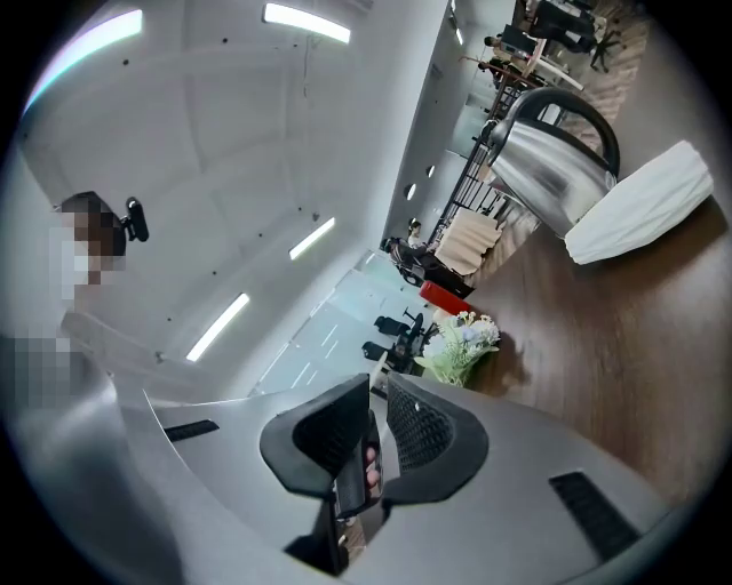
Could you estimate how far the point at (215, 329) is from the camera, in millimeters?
Somewhere near 1712 mm.
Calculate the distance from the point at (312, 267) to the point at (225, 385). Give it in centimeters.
About 289.6 cm.
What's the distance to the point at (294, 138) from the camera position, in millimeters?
I'd estimate 2116 mm.
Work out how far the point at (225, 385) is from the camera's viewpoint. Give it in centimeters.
It's roughly 224.1 cm from the lens.
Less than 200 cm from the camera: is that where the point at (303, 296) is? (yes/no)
no
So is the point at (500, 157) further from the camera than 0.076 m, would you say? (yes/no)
yes
